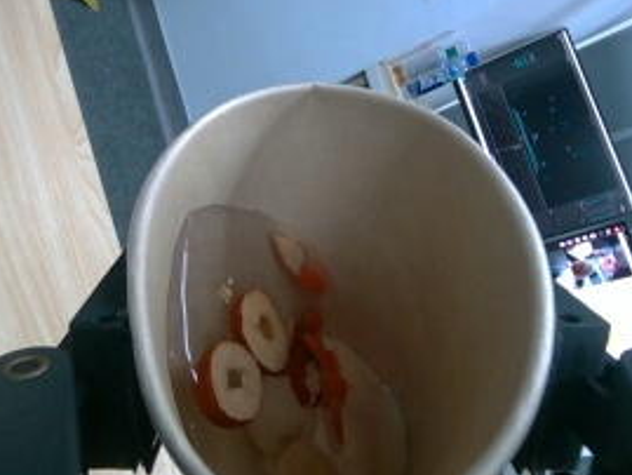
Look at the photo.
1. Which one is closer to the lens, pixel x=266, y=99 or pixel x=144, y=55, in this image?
I'd say pixel x=266, y=99.
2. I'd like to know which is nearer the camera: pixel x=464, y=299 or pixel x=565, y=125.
Pixel x=464, y=299.
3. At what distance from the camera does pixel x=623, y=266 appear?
Roughly 1.54 metres.
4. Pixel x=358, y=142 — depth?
The depth is 0.10 metres.
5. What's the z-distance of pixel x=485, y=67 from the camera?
Roughly 1.66 metres.
